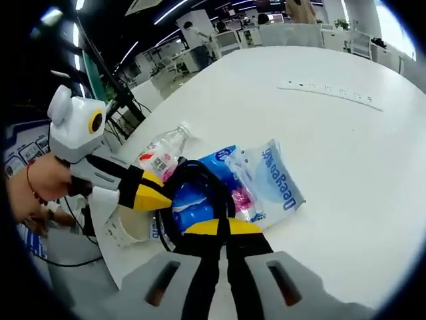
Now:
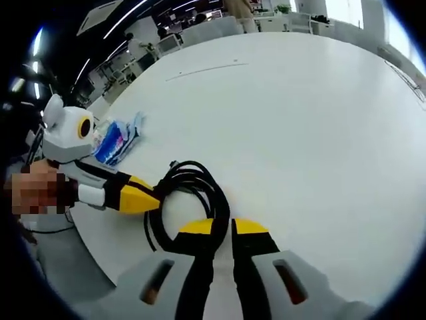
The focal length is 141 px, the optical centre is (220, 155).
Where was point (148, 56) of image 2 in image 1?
[202, 48]
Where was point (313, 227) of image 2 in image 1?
out of view
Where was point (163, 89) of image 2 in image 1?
[287, 105]
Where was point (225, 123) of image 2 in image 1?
[396, 217]
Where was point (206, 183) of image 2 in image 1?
moved
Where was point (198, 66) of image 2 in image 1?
[323, 85]
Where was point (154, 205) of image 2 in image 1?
moved
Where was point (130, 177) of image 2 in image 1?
moved
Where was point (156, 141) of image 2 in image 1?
[329, 227]
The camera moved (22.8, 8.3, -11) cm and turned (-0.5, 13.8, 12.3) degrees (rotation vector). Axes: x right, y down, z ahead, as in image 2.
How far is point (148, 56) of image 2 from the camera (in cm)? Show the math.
Same point in image 1: (202, 48)
Lens distortion: too large to triangulate
Estimated depth ≈ 257.1 cm
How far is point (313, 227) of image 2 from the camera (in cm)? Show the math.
Same point in image 1: out of view, so can't triangulate
Estimated depth ≈ 10.5 cm
